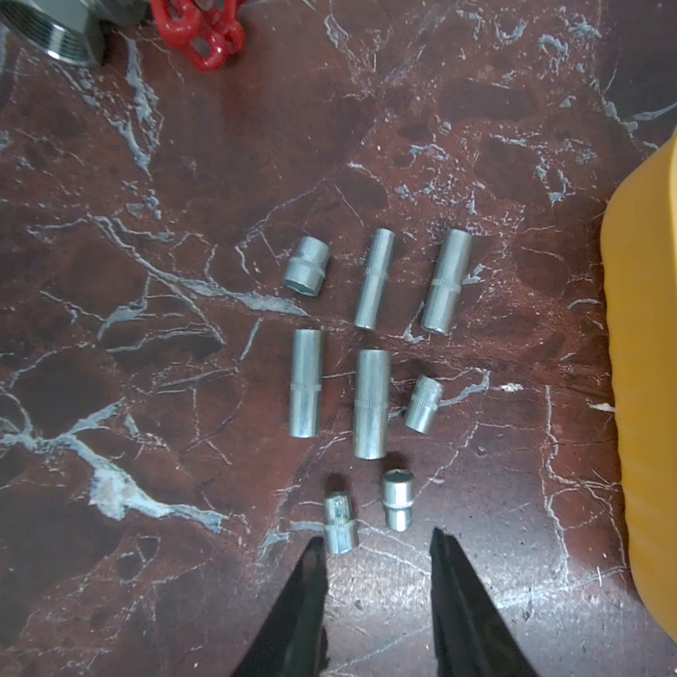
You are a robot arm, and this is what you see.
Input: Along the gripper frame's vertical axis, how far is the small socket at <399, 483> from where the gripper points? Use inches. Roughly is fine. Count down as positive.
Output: 2
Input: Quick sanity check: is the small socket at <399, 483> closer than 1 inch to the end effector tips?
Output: No
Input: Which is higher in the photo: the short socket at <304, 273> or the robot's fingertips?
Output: The short socket at <304, 273>
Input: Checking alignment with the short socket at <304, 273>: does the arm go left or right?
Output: left
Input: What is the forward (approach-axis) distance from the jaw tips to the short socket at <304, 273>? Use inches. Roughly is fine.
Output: 4
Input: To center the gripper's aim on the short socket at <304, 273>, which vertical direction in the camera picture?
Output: up
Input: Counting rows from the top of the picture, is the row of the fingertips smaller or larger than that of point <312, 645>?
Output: Smaller
